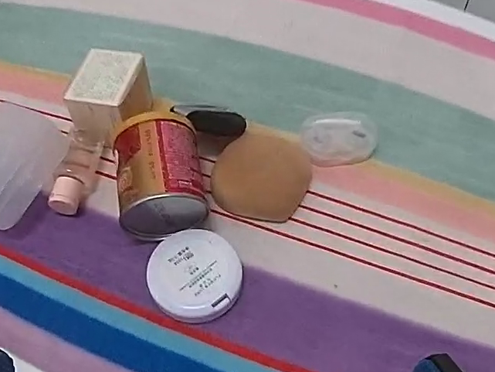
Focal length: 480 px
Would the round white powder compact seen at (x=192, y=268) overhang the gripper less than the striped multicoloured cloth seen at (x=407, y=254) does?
Yes

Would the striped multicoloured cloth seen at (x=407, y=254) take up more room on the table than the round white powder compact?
Yes

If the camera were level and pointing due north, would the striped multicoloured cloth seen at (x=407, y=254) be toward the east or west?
East

